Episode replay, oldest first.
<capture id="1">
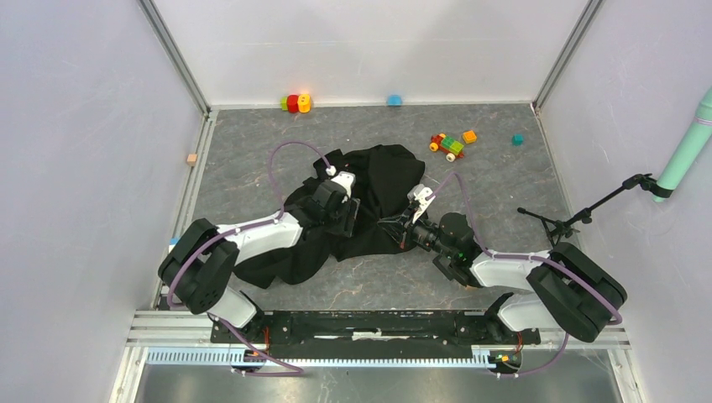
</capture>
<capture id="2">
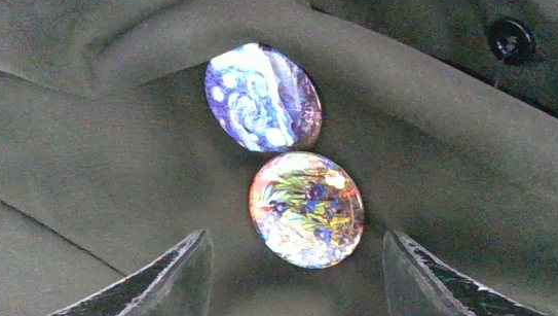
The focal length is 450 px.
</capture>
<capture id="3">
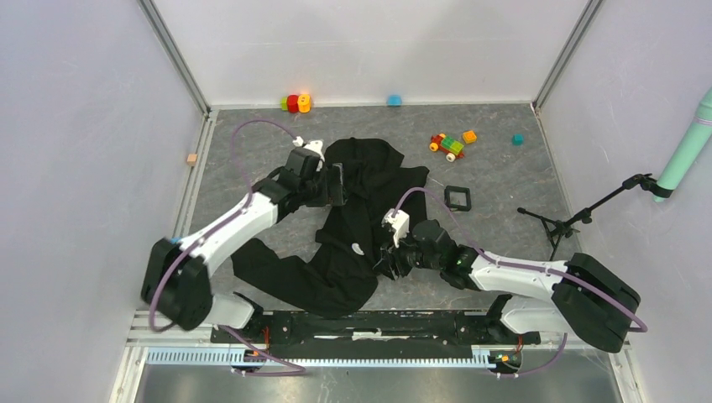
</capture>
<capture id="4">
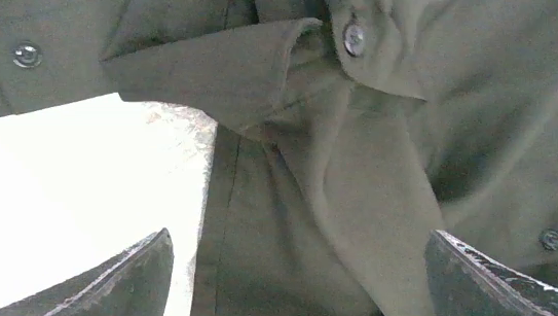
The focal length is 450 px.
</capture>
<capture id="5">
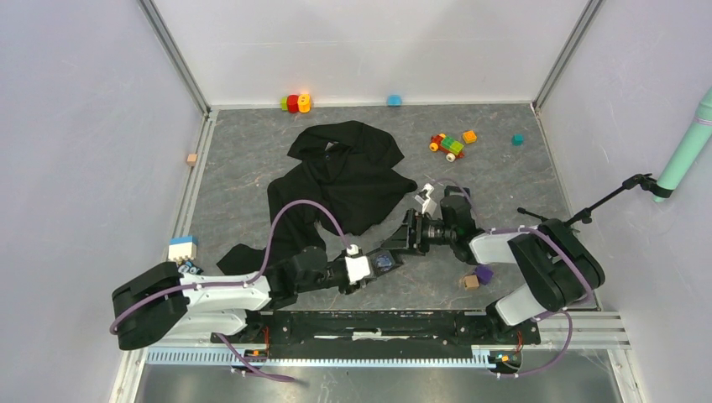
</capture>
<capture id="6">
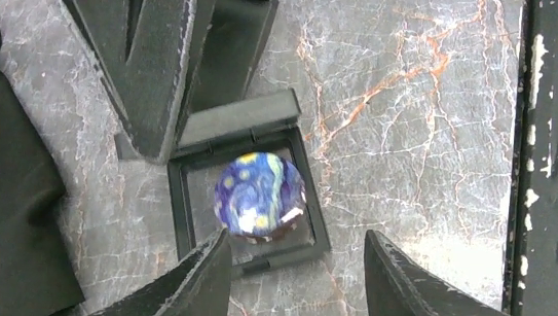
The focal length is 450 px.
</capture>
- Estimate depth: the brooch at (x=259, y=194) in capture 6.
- The brooch at (x=259, y=194) in capture 6 sits about 198 millimeters away.
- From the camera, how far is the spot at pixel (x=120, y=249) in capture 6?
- Estimated at 246 millimeters.
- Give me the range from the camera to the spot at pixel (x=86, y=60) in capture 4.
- It's roughly 232 millimeters from the lens.
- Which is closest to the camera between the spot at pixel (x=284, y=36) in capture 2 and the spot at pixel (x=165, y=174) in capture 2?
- The spot at pixel (x=284, y=36) in capture 2 is nearer.
